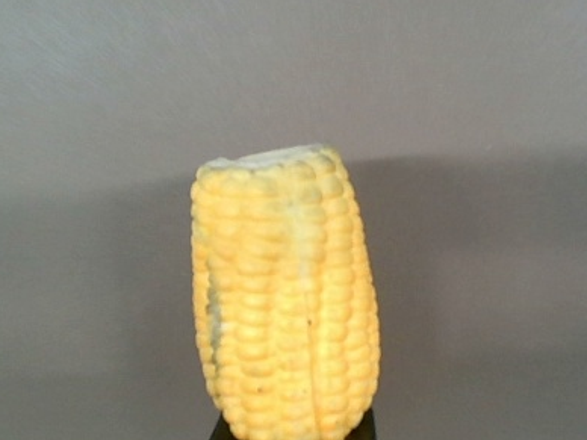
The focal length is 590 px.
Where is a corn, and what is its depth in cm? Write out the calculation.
Pixel: (286, 325)
Endpoints: (204, 377), (378, 361)
Apparent size = sqrt((378 - 204)^2 + (377 - 361)^2) = 175 px
True size ≈ 4.0 cm
Depth = focal length * true size / apparent size = 590 * 4.0 / 175 = 13.5 cm
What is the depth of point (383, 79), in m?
0.190
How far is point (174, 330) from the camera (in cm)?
20.9
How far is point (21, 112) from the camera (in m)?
0.194
